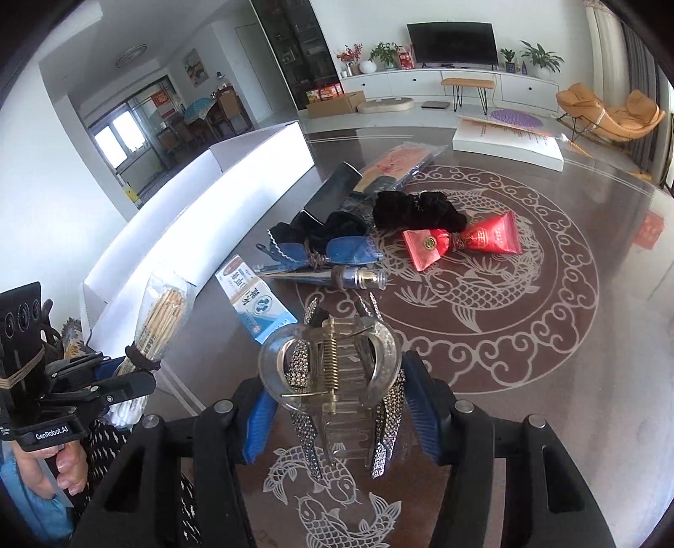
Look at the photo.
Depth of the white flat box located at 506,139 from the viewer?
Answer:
approximately 0.328 m
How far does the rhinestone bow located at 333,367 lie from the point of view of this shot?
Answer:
approximately 0.085 m
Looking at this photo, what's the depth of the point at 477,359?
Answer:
approximately 0.182 m
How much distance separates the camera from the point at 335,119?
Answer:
approximately 2.415 m
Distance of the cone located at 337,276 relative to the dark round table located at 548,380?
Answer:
approximately 0.210 m
